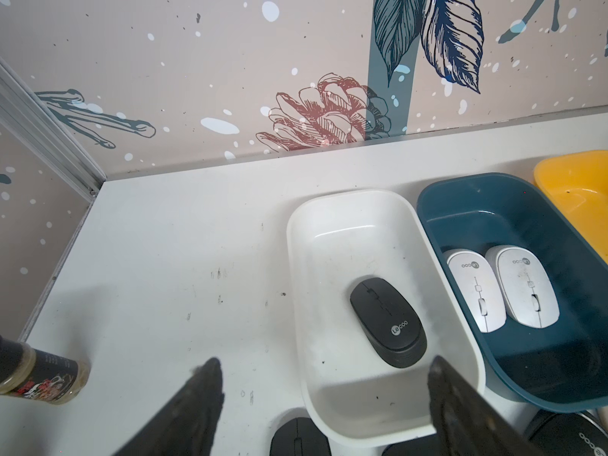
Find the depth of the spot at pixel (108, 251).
Approximately 41.4 centimetres.
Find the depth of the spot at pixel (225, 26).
Approximately 37.7 centimetres.
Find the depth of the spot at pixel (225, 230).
Approximately 41.1 centimetres.
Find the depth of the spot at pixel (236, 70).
Approximately 42.1 centimetres.
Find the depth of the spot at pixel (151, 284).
Approximately 37.4 centimetres.
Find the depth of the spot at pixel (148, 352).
Approximately 32.2 centimetres.
